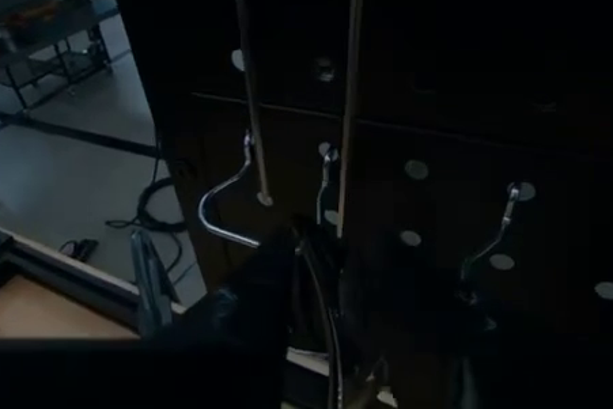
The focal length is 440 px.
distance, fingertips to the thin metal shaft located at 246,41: 73 mm
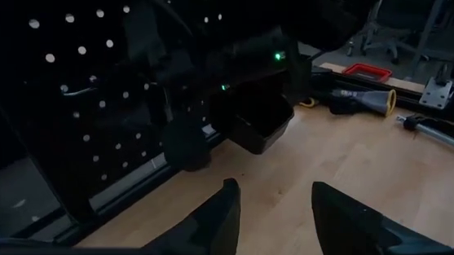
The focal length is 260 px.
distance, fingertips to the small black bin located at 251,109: 297 mm
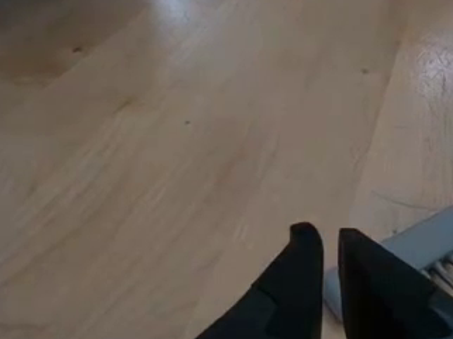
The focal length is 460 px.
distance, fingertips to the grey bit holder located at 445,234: 102 mm
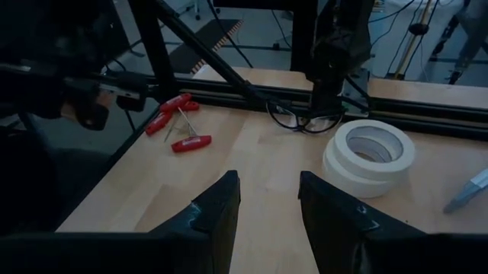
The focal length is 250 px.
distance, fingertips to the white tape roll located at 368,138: 348 mm
